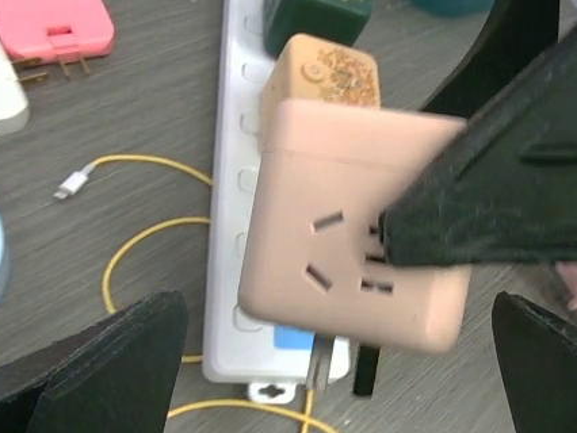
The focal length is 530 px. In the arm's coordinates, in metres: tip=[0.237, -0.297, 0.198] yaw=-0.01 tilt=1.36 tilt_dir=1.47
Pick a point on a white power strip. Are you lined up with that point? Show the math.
White power strip: pixel (263, 356)
Spot straight below the gripper: (338, 306)
Gap right in the picture ≈ 0.014 m, after correcting for the viewing angle (in raw pixels, the point is left of the landing spot)
Gap up in the picture ≈ 0.021 m, after correcting for the viewing angle (in raw pixels, the point is below the landing spot)
Picture right, in the arm's axes = (cos(yaw), sin(yaw)) = (cos(-0.01), sin(-0.01)) = (1.000, -0.010)
Picture up, in the arm's axes = (-sin(yaw), cos(yaw)) = (0.010, 1.000)
Move = gap right · picture right + gap up · picture up = 0.014 · (1.000, -0.010) + 0.021 · (0.010, 1.000) = (0.014, 0.021) m
Target = tip + move = (0.237, -0.297) + (0.014, 0.021) = (0.251, -0.276) m
Length of the move = √(0.014² + 0.021²) = 0.025 m
Lined up (within 0.02 m)? 0.025 ≥ 0.02, so no
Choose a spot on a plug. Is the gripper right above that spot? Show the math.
Plug: pixel (317, 275)
Spot straight below the gripper: (338, 306)
Gap right in the picture ≈ -0.014 m
Gap up in the picture ≈ -0.001 m
Picture right, in the arm's axes = (cos(yaw), sin(yaw)) = (cos(-0.01), sin(-0.01)) = (1.000, -0.010)
Picture up, in the arm's axes = (-sin(yaw), cos(yaw)) = (0.010, 1.000)
Move = gap right · picture right + gap up · picture up = -0.014 · (1.000, -0.010) + (-0.001) · (0.010, 1.000) = (-0.014, -0.001) m
Target = tip + move = (0.237, -0.297) + (-0.014, -0.001) = (0.223, -0.298) m
Length of the move = √((-0.014)² + (-0.001)²) = 0.014 m
Lined up (within 0.02 m)? 0.014 < 0.02, so yes
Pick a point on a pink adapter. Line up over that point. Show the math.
Pink adapter: pixel (49, 18)
Spot straight below the gripper: (338, 306)
Gap right in the picture ≈ -0.133 m
Gap up in the picture ≈ 0.220 m
Picture right, in the arm's axes = (cos(yaw), sin(yaw)) = (cos(-0.01), sin(-0.01)) = (1.000, -0.010)
Picture up, in the arm's axes = (-sin(yaw), cos(yaw)) = (0.010, 1.000)
Move = gap right · picture right + gap up · picture up = -0.133 · (1.000, -0.010) + 0.220 · (0.010, 1.000) = (-0.131, 0.221) m
Target = tip + move = (0.237, -0.297) + (-0.131, 0.221) = (0.106, -0.076) m
Length of the move = √((-0.131)² + 0.221²) = 0.257 m
Lined up to begin with (within 0.02 m)? 0.257 ≥ 0.02, so no
